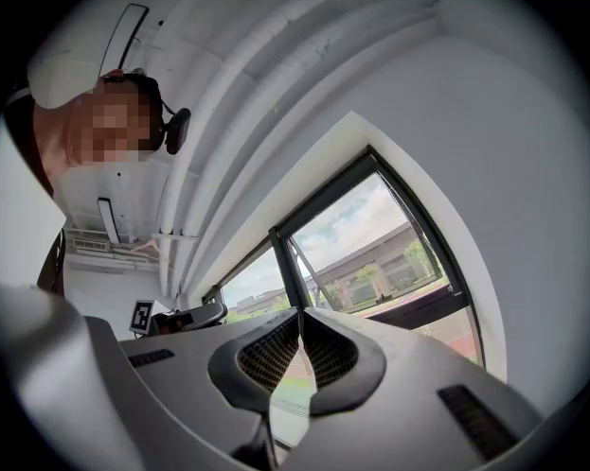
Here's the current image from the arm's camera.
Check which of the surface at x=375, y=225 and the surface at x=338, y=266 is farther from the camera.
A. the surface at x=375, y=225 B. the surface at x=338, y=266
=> B. the surface at x=338, y=266
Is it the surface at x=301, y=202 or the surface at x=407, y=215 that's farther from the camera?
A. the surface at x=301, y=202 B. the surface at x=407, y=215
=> A. the surface at x=301, y=202
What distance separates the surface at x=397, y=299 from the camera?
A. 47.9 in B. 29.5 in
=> B. 29.5 in
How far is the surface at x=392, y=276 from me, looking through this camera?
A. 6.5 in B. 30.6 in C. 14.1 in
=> B. 30.6 in
